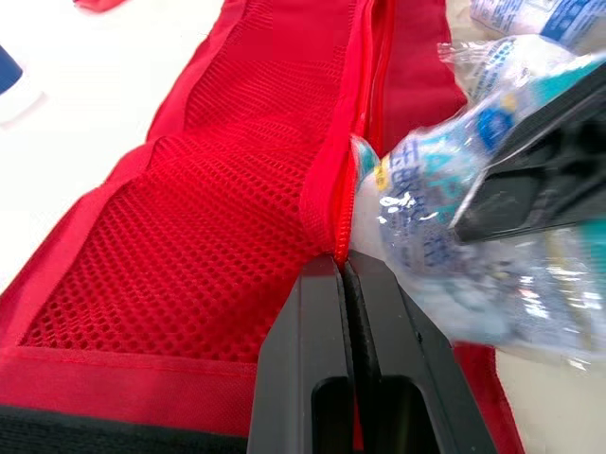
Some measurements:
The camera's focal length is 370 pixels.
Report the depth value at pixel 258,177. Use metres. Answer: Approximately 0.133 m.
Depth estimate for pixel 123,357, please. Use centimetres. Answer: Approximately 10.2 cm.
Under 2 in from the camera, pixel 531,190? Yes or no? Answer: No.
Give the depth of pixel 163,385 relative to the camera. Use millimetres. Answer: Approximately 95 mm.
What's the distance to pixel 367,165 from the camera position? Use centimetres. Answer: Approximately 11.0 cm.
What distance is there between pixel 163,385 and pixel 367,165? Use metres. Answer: Approximately 0.082 m.
